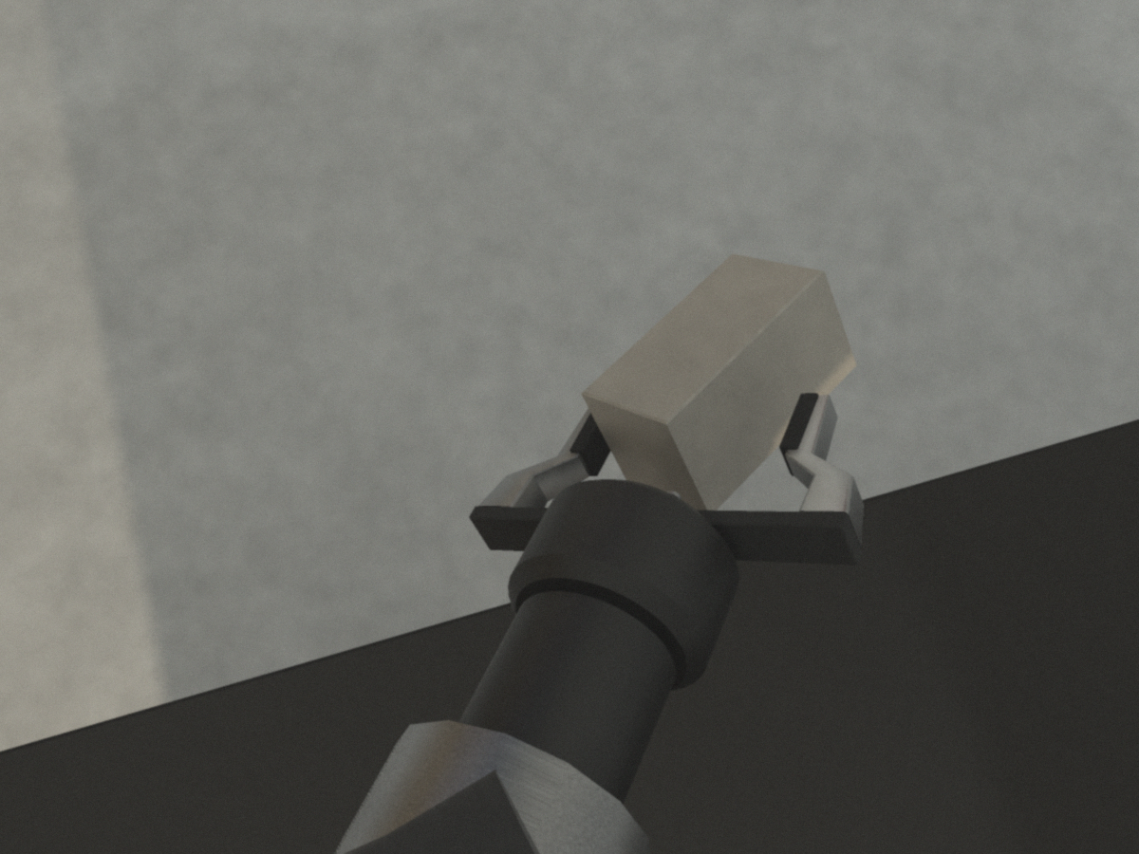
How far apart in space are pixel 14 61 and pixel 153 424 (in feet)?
1.592

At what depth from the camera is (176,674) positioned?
112.8 cm

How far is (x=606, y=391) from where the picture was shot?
1.345 ft

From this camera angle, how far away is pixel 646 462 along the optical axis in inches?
16.36

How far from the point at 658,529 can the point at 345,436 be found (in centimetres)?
89.7

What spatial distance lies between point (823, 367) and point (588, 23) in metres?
1.039

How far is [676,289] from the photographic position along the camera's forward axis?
125.2cm

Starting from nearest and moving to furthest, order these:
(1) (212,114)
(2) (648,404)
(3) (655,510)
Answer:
1. (3) (655,510)
2. (2) (648,404)
3. (1) (212,114)

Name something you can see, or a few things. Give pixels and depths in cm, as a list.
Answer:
- box (720, 379): 39.4 cm

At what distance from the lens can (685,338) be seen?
0.415 metres

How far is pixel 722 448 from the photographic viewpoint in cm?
40.3

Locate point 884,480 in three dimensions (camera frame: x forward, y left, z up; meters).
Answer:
(1.182, -0.312, -0.053)

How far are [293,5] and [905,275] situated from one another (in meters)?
0.758

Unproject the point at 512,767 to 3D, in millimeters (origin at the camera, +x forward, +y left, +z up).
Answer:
(288, 14, -82)

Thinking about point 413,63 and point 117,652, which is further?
point 413,63

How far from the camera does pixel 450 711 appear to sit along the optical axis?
0.510 meters

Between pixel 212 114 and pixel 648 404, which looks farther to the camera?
pixel 212 114

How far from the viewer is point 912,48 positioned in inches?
53.01
